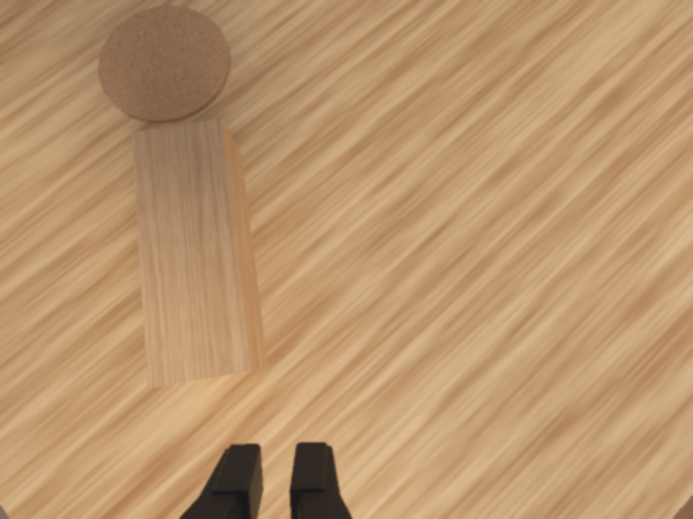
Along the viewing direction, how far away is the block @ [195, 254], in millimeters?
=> The depth is 222 millimeters.
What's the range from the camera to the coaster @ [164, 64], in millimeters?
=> It's about 293 millimeters away.
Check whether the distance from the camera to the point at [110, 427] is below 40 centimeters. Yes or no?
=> Yes
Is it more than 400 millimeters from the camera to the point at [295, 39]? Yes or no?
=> No
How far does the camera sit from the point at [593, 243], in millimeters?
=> Close to 268 millimeters.
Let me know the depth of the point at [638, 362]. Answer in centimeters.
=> It's roughly 25.2 centimeters from the lens.
